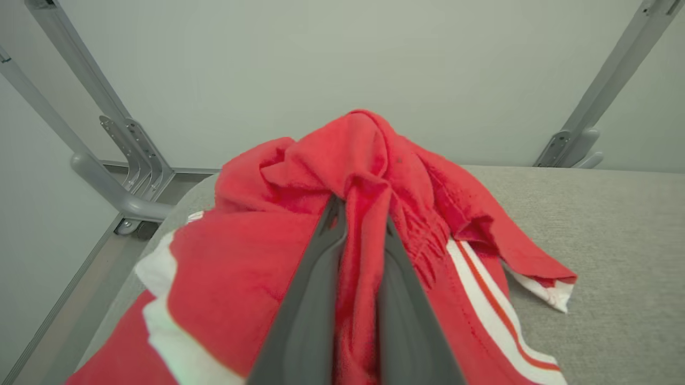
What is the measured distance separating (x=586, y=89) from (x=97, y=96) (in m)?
0.992

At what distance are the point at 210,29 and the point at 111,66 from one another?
24.7 cm

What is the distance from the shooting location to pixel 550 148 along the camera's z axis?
56.5 centimetres

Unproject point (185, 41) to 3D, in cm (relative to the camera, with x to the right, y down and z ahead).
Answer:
(-28.5, -26.0, 46.7)

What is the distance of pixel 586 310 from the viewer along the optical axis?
181 millimetres

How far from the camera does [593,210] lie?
25.2 centimetres

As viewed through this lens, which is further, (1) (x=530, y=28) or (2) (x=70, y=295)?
(2) (x=70, y=295)

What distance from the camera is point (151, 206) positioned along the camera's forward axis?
2.021 ft

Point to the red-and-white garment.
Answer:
[240, 268]

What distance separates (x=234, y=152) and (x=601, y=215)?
0.668 metres

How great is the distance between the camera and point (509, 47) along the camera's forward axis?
42.9 centimetres

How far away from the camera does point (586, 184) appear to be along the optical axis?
0.286 m

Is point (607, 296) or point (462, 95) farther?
point (462, 95)

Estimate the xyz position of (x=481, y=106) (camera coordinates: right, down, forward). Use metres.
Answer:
(0.275, -0.153, 0.511)

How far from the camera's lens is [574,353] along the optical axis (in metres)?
0.162

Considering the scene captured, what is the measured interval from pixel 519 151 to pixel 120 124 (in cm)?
92.6

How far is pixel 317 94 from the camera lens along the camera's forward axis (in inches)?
20.57

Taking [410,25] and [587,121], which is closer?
[410,25]
